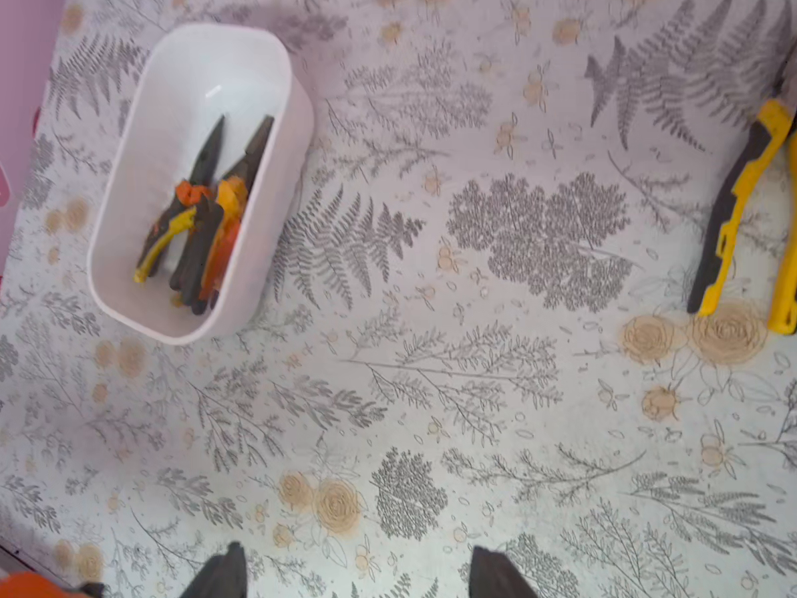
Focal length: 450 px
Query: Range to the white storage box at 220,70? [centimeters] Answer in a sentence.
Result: Relative to the camera, the white storage box at 220,70 sits at a depth of 43.2 centimeters.
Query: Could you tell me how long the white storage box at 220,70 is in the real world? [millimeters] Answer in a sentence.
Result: In the real world, the longest dimension of the white storage box at 220,70 is about 262 millimeters.
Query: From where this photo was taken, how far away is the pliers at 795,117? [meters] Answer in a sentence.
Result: The z-distance from the camera to the pliers at 795,117 is 0.260 meters.
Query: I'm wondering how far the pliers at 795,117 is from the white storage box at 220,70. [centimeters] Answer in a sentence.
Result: Taking depth into account, the white storage box at 220,70 and the pliers at 795,117 are 43.4 centimeters apart.
